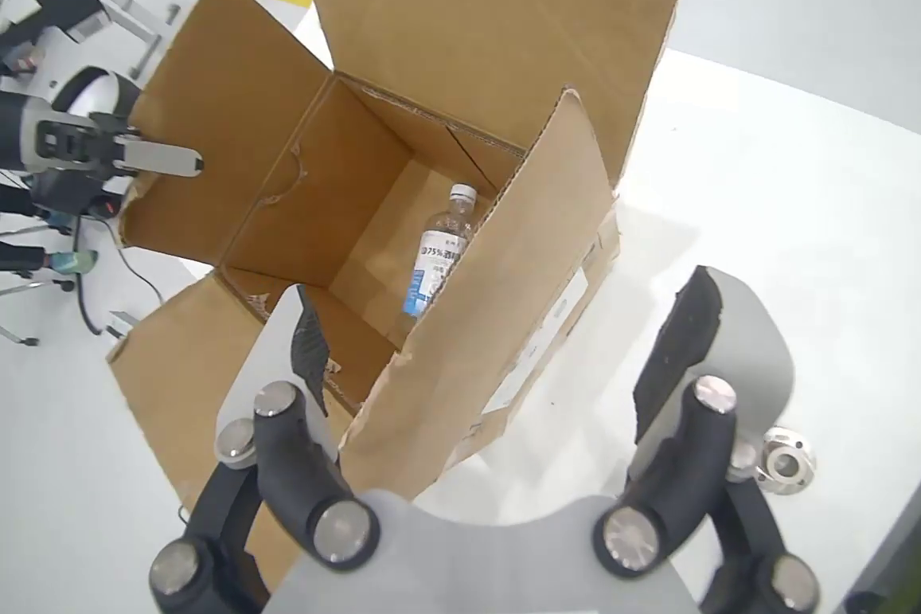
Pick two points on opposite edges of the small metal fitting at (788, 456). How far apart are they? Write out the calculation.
Real span ≈ 5.5 cm
Edges: (779, 495), (795, 432)
Span in pixels = √((795 - 779)² + (495 - 432)²) = 65 px
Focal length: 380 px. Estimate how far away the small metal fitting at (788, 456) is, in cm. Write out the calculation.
Depth = focal length · real span / span in pixels = 380 · 5.5 / 65 = 32.2 cm
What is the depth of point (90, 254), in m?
1.734
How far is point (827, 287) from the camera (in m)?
0.330
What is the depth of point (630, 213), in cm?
40.6
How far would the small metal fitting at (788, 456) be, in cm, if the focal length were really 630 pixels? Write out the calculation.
Depth = focal length · real span / span in pixels = 630 · 5.5 / 65 = 53.3 cm
